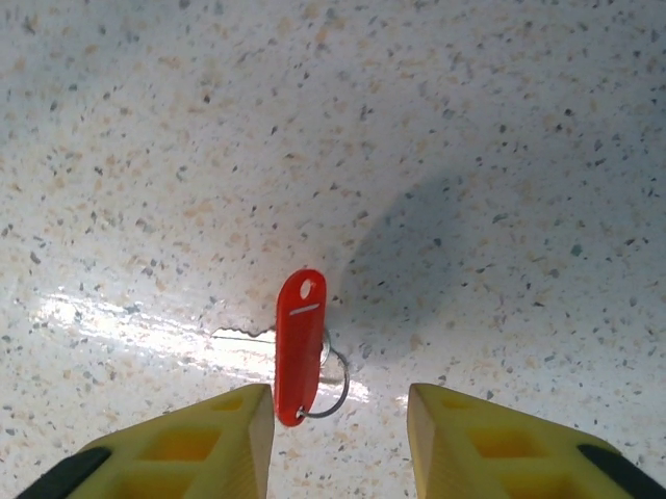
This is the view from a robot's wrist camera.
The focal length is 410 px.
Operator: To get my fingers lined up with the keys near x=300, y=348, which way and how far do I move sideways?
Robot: left by 1.2 cm
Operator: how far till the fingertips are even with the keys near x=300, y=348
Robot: approx. 2.7 cm
